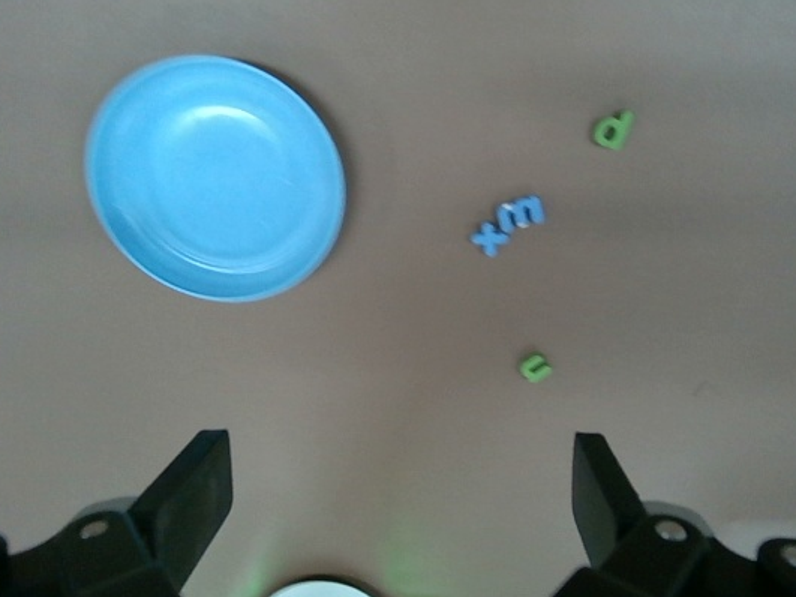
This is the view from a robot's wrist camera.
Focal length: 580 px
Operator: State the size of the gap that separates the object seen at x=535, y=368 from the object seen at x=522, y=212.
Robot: 12.5cm.
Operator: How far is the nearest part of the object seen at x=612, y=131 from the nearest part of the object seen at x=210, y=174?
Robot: 20.5cm.
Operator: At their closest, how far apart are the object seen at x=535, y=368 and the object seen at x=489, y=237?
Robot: 10.9cm.
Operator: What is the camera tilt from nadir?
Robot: 26°.
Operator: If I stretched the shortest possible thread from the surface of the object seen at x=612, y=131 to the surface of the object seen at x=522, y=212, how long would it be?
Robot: 6.4cm.
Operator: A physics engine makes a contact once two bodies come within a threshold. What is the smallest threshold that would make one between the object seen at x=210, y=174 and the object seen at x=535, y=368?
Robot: 21.2cm.
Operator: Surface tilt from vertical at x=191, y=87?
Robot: 65°.
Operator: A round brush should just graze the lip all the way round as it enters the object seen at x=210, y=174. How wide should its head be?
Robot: 19.1cm.
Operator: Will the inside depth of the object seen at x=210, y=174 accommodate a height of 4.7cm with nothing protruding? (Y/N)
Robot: N.
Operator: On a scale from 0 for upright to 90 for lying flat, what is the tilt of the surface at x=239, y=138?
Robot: 90°.
